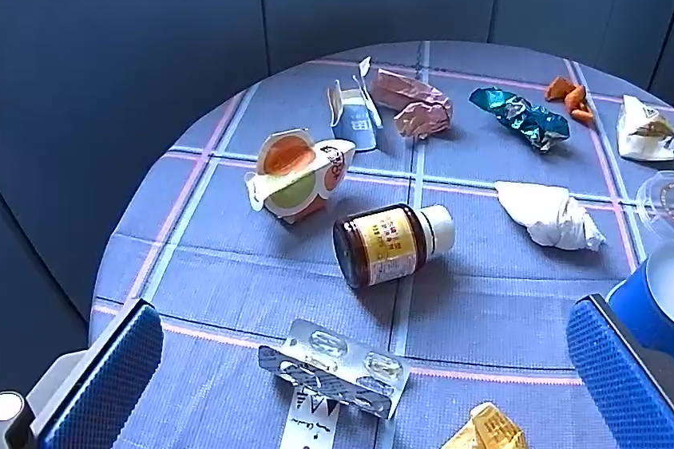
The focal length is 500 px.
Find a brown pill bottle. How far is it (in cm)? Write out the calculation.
Pixel: (389, 242)
Edges: (385, 206), (404, 276)
Size in the image = sqrt((404 - 385)**2 + (276 - 206)**2) = 73 px
True size ~ 4.2 cm
Distance from the camera = focal length * true size / size in the image = 500 * 4.2 / 73 = 28.8 cm
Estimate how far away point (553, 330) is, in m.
0.275
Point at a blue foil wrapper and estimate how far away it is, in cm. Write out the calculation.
Pixel: (535, 124)
Edges: (484, 87), (560, 139)
Size in the image = sqrt((560 - 484)**2 + (139 - 87)**2) = 92 px
True size ~ 7.9 cm
Distance from the camera = focal length * true size / size in the image = 500 * 7.9 / 92 = 42.9 cm
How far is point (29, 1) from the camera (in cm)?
37.5
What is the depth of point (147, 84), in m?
0.502
